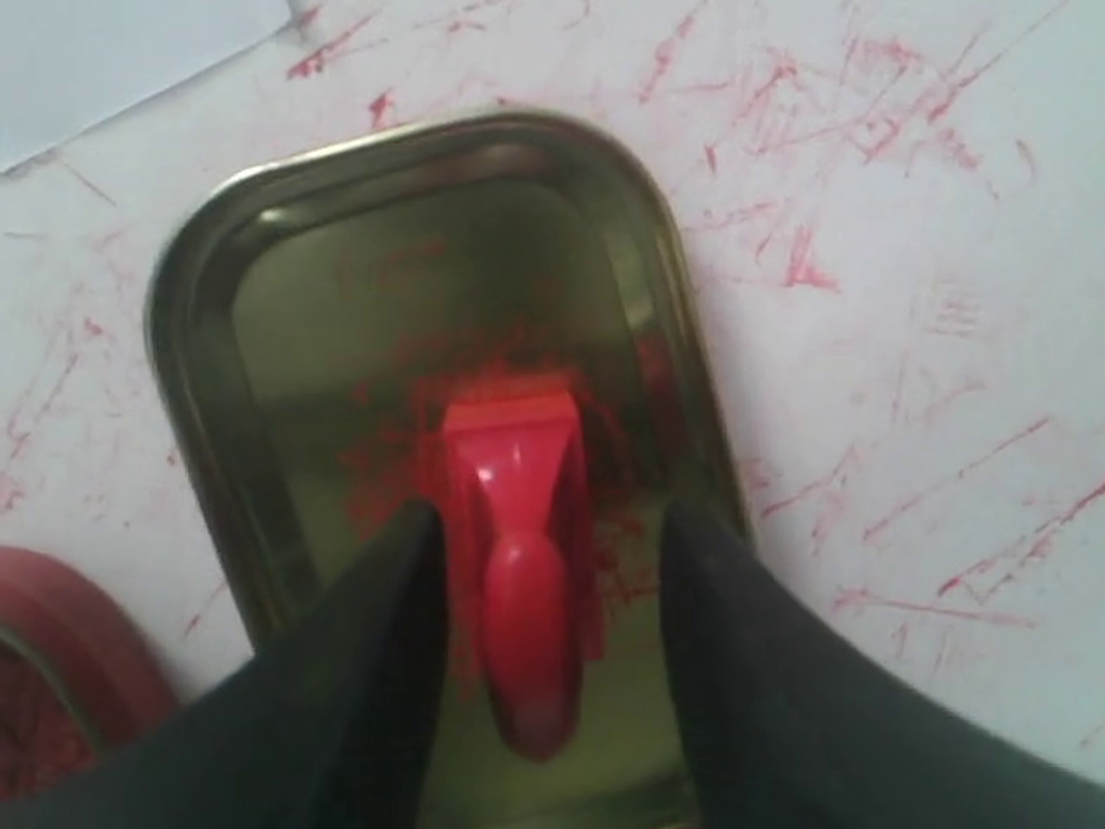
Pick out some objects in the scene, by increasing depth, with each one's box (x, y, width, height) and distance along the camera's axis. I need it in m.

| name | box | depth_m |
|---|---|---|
| red bowl | [0, 546, 178, 207] | 0.138 |
| metal tray | [147, 111, 595, 718] | 0.141 |

